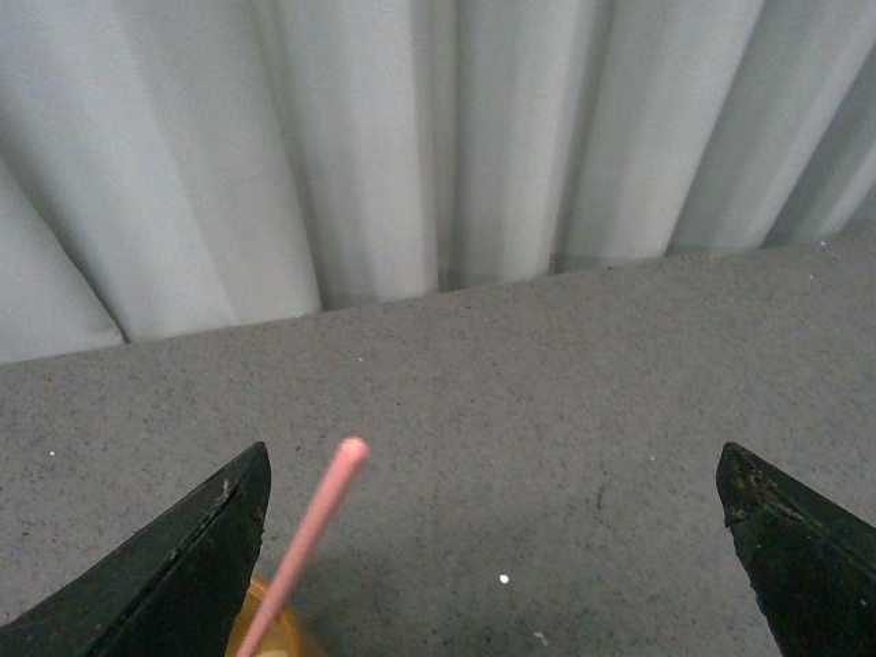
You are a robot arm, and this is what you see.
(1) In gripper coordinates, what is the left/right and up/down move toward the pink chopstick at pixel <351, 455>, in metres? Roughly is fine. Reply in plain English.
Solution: The sideways and vertical offset from the gripper's axis to the pink chopstick at pixel <351, 455> is 0.03 metres left and 0.04 metres down.
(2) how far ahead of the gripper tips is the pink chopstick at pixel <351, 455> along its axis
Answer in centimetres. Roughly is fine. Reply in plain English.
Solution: The remaining forward travel before the fingers are even with the pink chopstick at pixel <351, 455> is 4 centimetres.
